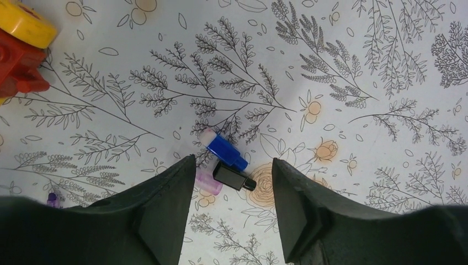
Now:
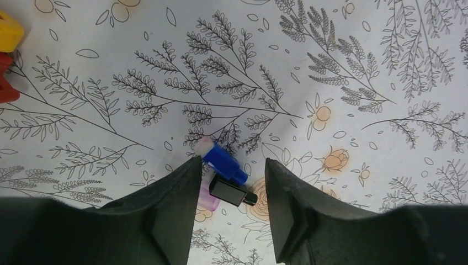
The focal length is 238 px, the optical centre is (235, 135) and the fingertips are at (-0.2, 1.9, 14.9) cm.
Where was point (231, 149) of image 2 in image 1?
[233, 139]
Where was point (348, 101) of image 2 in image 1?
[336, 97]
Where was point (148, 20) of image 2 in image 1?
[163, 23]
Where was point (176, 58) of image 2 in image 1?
[185, 57]
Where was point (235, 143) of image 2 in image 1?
[236, 133]
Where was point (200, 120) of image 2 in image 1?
[206, 112]
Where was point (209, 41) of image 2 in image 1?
[215, 42]
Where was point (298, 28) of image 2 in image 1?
[291, 32]
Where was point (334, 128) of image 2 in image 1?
[324, 121]
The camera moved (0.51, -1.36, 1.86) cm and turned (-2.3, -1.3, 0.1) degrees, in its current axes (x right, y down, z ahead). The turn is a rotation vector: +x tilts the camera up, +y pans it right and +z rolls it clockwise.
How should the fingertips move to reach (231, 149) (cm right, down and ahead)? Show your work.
Same point in image 1: (233, 139)
Lens distortion: small
Without the rotation = (233, 139) rotated by (2.3, 1.3, -0.1) degrees = (238, 129)
Disparity in y = 129 - 149 = -20 px
Pixels from centre = 129 - 135 = -6 px
Depth = (focal length · move down - pixels from centre · move ahead) / disparity = (238 · (-1.36) - (-6) · 1.86) / (-20) = (-323.68 - (-11.16)) / (-20) = -312.52 / (-20) = 15.6 cm
Right of the camera = (x - centre x) · depth / focal length = (231 - 235) · 15.6 / 238 = -0.3 cm
Down from the camera = (y - centre y) · depth / focal length = (149 - 135) · 15.6 / 238 = 0.9 cm
From the fingertips = (right, down, depth) - fingertips = (-0.3, 0.9, 15.6) - (-0.2, 1.9, 14.9) = (-0.1, -1.0, 0.7) cm
If I closed now, would that point be between the fingertips? maybe
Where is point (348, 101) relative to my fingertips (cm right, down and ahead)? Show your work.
Same point in image 1: (336, 97)
Lens distortion: small
Without the rotation = (336, 97) rotated by (2.3, 1.3, -0.1) degrees = (343, 87)
Disparity in y = 87 - 101 = -14 px
Pixels from centre = 87 - 135 = -48 px
Depth = (focal length · move down - pixels from centre · move ahead) / disparity = (238 · (-1.36) - (-48) · 1.86) / (-14) = (-323.68 - (-89.28)) / (-14) = -234.4 / (-14) = 16.7 cm
Right of the camera = (x - centre x) · depth / focal length = (348 - 235) · 16.7 / 238 = 7.9 cm
Down from the camera = (y - centre y) · depth / focal length = (101 - 135) · 16.7 / 238 = -2.4 cm
From the fingertips = (right, down, depth) - fingertips = (7.9, -2.4, 16.7) - (-0.2, 1.9, 14.9) = (8.1, -4.3, 1.8) cm
If I closed now, would that point be between the fingertips? no
